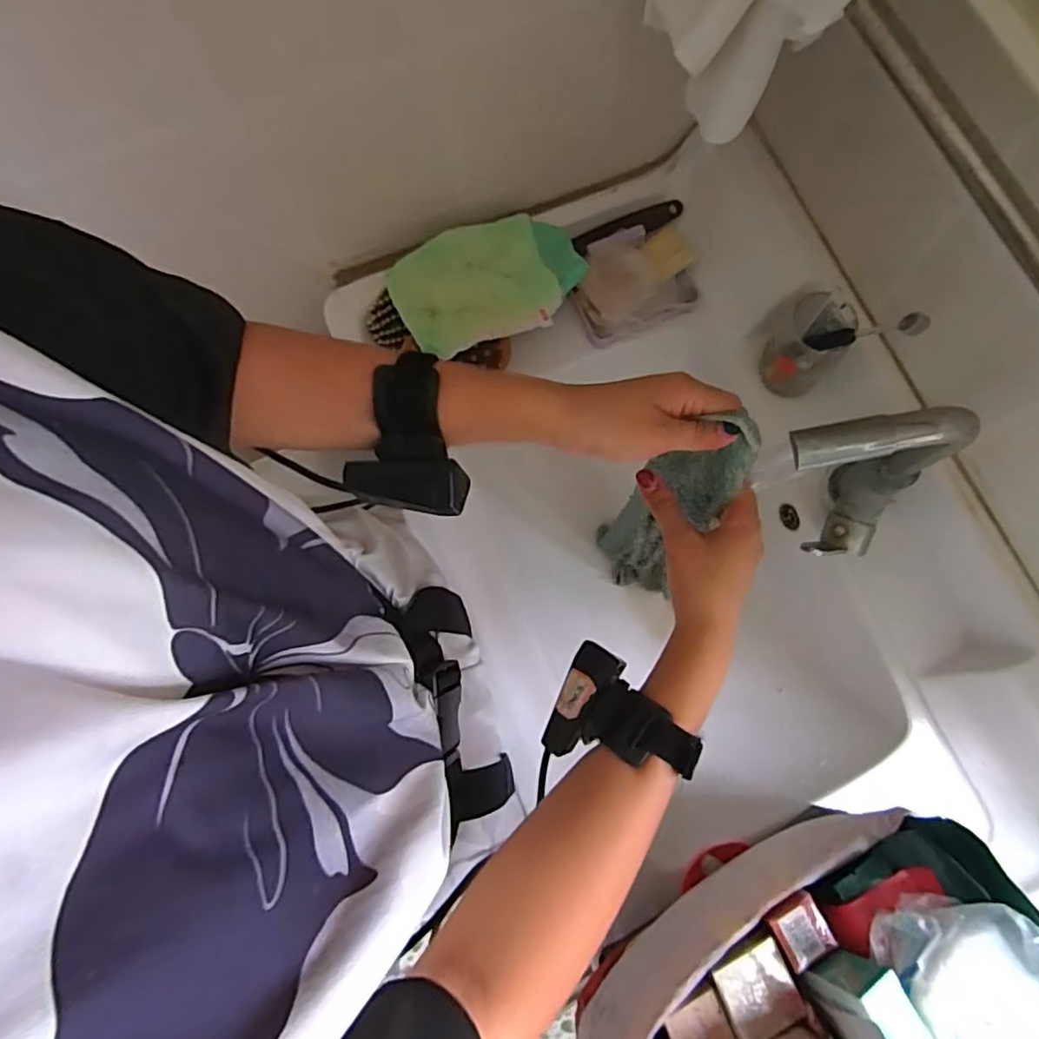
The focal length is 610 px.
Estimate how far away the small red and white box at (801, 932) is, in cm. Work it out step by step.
Edges: (784, 901), (817, 961)
Actual size: about 3.9 cm
Size in pixels = sqrt((817 - 784)^2 + (961 - 901)^2) = 68 px
Distance = focal length * actual size / size in pixels = 610 * 3.9 / 68 = 35.0 cm
